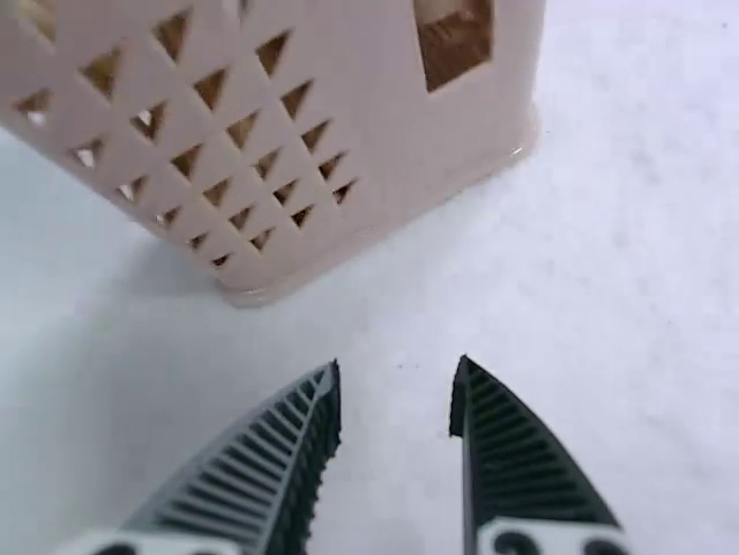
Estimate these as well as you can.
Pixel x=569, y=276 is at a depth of 0.18 m.
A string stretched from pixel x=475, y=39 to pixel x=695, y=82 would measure 0.10 m.
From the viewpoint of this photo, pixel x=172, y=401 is 0.19 m away.
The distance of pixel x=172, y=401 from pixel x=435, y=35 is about 0.15 m.
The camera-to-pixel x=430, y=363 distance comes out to 0.18 m.
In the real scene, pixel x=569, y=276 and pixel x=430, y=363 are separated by 0.06 m, point to point.
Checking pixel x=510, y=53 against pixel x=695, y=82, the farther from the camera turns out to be pixel x=695, y=82.
